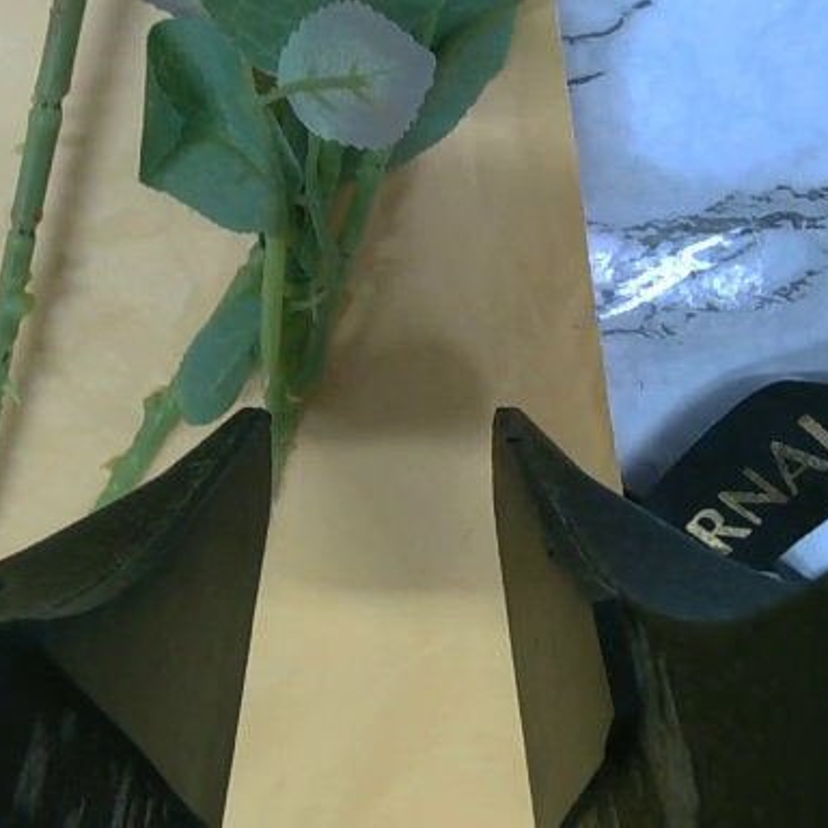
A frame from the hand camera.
Turning the photo upside down by spinning it 180 degrees, on which side would the stem located at <16, 236> appear, right or left?
(A) left (B) right
B
In 'from the camera, the stem located at <16, 236> is on the ___ of the black strap located at <798, 449>', which option is incorrect, right or left?
(A) left (B) right
B
Suppose the black strap located at <798, 449> gets flicked horizontally so it leaves the picture as soon as possible. Does it go left or right?
(A) right (B) left
A
